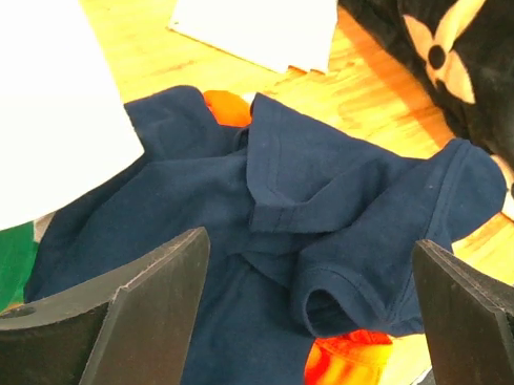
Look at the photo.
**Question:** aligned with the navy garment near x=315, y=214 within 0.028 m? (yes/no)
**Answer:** No.

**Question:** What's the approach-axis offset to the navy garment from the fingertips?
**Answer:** 0.059 m.

